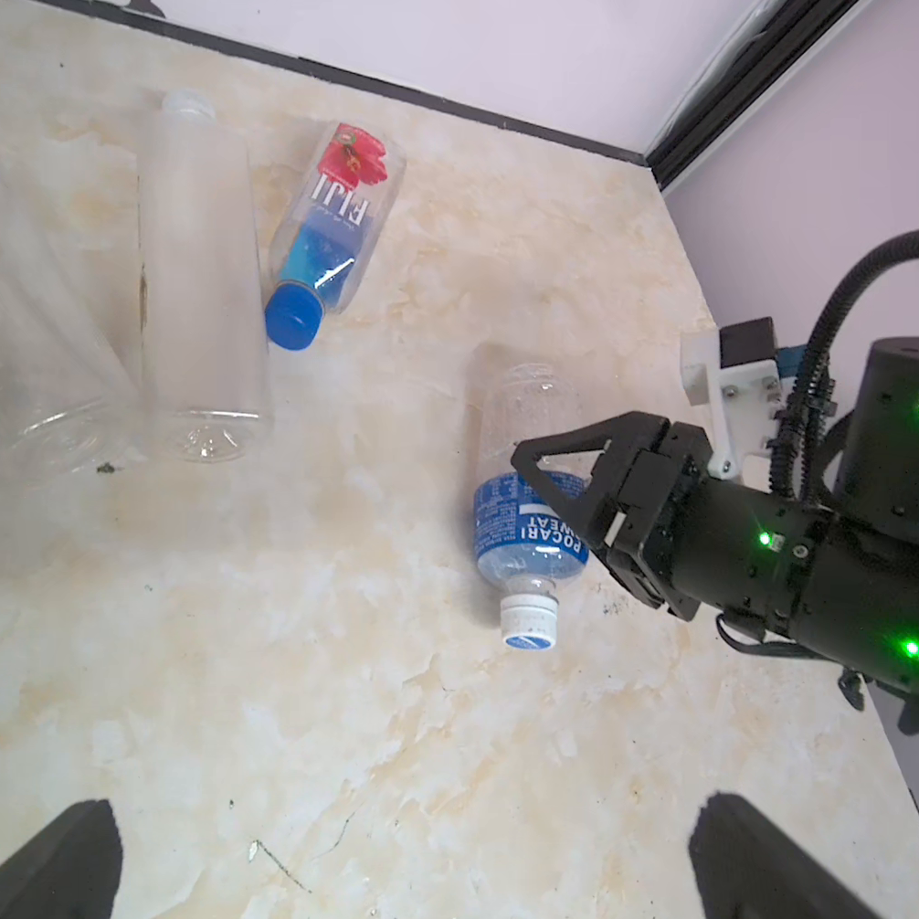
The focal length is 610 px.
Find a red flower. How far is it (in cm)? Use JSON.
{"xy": [352, 161], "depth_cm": 37.4}
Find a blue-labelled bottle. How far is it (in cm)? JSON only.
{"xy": [333, 222], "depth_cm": 35.1}
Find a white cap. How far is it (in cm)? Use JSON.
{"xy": [529, 610], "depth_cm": 35.5}
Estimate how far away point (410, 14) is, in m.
0.50
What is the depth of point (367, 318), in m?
0.41
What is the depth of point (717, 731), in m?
0.43
